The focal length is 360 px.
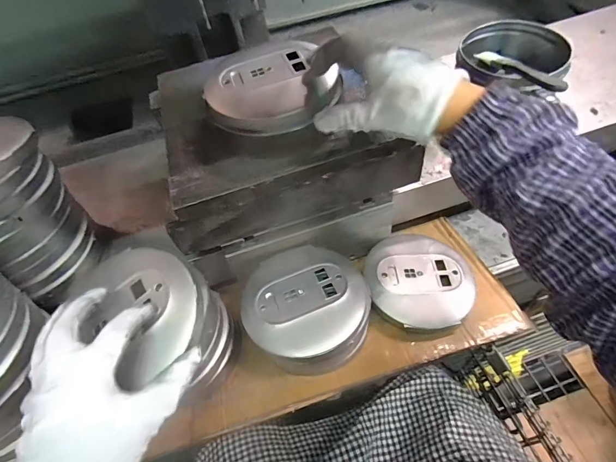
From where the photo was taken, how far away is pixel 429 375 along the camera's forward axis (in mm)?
646

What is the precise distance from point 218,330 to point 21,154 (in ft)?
0.851

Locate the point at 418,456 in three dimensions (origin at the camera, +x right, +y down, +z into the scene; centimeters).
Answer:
(16.2, 33.1, 52.9)

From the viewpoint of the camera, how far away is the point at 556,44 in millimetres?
469

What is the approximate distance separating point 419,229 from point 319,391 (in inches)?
11.15

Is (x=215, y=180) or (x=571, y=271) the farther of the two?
(x=215, y=180)

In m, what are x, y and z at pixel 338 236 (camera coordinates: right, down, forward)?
(0.039, 0.007, 0.469)

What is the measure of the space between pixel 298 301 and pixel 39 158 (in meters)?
0.308

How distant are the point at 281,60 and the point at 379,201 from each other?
0.624ft

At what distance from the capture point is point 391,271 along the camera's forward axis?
454 mm

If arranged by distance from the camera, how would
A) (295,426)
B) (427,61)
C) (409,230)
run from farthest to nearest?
(295,426) > (409,230) > (427,61)

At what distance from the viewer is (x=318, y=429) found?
23.65 inches

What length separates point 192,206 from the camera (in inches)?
13.68

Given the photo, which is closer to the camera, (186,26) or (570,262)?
(570,262)

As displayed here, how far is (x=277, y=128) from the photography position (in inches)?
13.41

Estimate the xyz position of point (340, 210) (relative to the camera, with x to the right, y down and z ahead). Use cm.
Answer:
(3.9, -2.4, 42.7)

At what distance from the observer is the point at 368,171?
38.2 centimetres

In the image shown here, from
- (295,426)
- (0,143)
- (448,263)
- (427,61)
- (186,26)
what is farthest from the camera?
(186,26)

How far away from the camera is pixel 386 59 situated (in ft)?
0.947

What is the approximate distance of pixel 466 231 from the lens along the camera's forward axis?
1.835 ft

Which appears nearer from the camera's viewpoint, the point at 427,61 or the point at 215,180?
the point at 427,61

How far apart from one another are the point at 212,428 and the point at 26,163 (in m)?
0.331

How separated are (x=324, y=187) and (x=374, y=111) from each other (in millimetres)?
106
